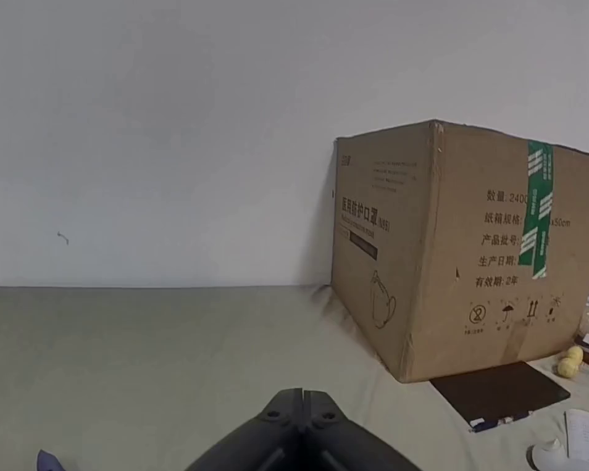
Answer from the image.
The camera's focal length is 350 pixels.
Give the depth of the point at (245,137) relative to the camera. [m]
1.080 m
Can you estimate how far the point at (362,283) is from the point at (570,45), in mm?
1569 mm
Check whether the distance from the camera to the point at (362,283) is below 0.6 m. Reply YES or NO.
NO
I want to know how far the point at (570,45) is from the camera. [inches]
46.2 in
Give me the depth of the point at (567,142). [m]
1.273 m
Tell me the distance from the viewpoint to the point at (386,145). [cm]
73.3 cm
